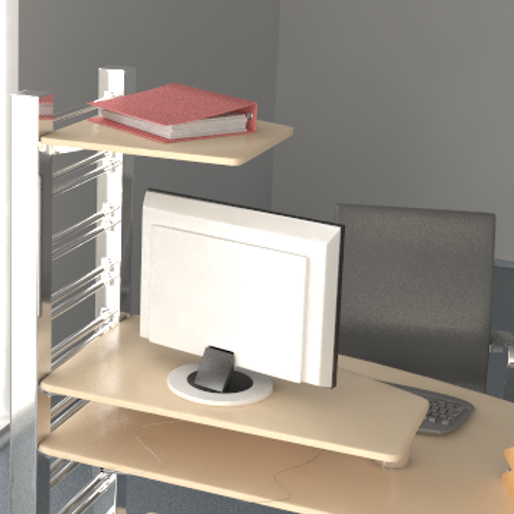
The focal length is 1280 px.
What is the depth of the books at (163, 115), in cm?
300.6
